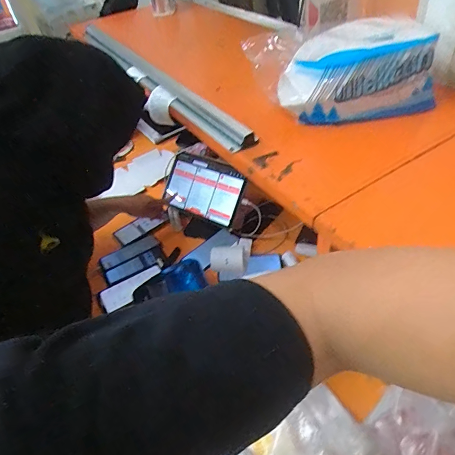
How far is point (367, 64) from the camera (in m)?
0.603
